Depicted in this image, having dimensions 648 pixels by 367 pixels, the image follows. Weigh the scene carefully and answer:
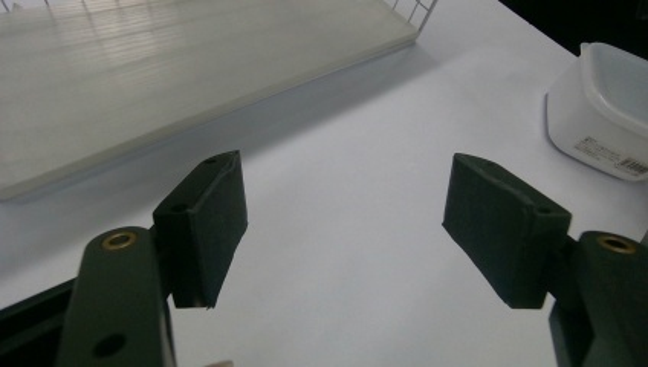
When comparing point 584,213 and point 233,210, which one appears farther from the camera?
point 584,213

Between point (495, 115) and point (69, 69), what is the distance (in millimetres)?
384

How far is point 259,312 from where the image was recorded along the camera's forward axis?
0.194 metres

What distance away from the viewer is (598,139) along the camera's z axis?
309 mm

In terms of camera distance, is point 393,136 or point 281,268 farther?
point 393,136

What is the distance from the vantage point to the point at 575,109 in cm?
31.4

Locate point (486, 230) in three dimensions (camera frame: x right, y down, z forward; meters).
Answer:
(0.044, 0.012, 0.089)

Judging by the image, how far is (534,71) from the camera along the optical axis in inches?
16.42

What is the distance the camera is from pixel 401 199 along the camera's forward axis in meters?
0.263

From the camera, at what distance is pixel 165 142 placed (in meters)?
0.240

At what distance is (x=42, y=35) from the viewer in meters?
0.248

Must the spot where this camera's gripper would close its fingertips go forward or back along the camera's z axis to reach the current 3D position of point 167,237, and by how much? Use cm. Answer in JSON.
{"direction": "back", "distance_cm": 3.3}

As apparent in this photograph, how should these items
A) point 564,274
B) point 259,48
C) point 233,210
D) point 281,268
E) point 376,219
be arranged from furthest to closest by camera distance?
point 259,48
point 376,219
point 281,268
point 233,210
point 564,274

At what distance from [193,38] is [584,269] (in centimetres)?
30.7

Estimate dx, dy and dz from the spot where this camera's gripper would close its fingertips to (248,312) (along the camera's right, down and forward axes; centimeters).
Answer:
(-4.9, 8.0, 8.5)

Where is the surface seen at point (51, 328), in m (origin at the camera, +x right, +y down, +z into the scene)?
(-0.050, 0.026, 0.061)

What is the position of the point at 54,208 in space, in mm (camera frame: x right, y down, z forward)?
(-163, 15, 198)

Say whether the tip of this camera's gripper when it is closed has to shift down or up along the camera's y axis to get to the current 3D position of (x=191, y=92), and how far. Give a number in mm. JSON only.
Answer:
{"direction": "up", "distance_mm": 65}

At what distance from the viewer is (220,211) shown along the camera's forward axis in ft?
0.290

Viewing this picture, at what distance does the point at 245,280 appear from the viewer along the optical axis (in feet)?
0.664

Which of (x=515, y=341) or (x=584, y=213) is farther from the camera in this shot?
(x=584, y=213)

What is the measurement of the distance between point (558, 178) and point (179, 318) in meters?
0.348

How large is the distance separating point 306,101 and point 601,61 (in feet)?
0.961

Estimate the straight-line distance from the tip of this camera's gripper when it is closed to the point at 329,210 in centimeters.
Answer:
13.7

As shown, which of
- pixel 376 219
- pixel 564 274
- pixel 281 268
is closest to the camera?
pixel 564 274

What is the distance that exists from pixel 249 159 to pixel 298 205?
52 millimetres

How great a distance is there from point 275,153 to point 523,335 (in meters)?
0.219
